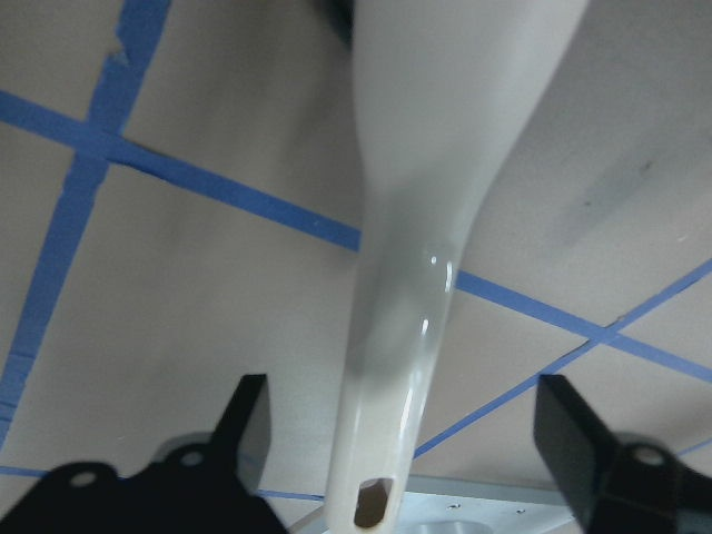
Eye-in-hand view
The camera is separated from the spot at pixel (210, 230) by 178 millimeters.
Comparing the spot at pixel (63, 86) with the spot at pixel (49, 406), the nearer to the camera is the spot at pixel (63, 86).
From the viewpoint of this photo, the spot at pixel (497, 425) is 334 millimeters away.
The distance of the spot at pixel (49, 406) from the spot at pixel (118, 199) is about 142 millimeters.
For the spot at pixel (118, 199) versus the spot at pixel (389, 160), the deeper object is the spot at pixel (118, 199).
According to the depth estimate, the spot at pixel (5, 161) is 148 millimeters from the camera.
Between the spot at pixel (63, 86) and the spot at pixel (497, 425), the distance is 299 millimeters.
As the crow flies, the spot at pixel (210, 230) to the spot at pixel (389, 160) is 74 millimeters.
